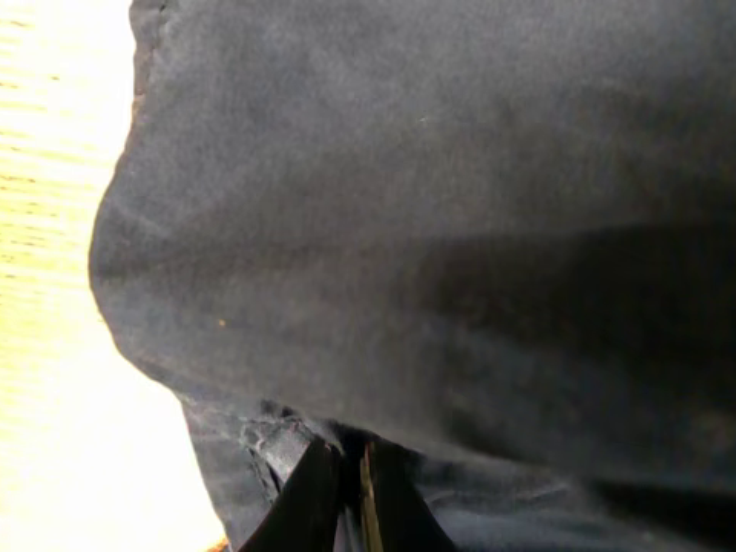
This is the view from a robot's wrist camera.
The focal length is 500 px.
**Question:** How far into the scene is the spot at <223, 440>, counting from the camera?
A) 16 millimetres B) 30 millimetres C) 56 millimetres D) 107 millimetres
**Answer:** D)

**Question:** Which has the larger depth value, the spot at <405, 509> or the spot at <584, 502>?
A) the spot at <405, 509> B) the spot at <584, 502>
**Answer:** B)

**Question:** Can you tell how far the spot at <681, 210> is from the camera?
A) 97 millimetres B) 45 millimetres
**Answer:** A)

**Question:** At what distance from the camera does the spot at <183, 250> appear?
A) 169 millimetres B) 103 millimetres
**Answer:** B)

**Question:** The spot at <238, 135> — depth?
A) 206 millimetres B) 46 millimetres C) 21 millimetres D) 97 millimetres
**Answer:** D)

